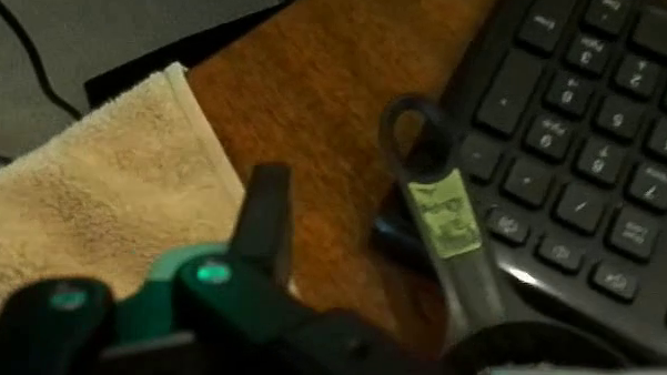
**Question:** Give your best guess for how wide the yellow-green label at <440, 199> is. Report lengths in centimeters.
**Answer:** It measures about 1.7 cm.

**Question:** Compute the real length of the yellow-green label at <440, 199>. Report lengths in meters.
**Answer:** 0.024 m or so.

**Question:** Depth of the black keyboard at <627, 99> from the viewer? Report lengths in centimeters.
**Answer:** Estimated at 28.9 cm.

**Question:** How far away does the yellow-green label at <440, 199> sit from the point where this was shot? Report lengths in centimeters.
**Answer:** 25.7 cm, roughly.

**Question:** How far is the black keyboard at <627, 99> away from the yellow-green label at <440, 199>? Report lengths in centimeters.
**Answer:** 8.3 cm

